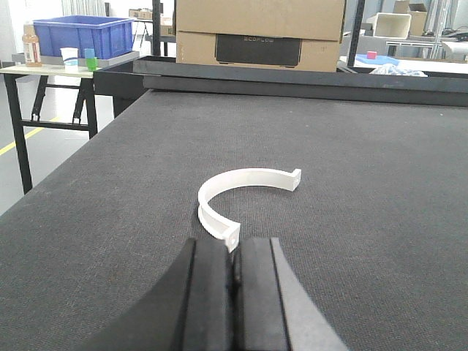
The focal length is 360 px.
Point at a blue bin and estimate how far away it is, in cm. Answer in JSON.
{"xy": [80, 36], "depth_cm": 160.4}
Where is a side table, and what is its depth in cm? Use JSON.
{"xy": [44, 71], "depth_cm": 151.1}
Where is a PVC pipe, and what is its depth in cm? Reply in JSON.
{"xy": [245, 175], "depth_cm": 50.1}
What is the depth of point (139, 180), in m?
0.514
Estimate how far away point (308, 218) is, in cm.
42.9
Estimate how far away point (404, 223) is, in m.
0.426
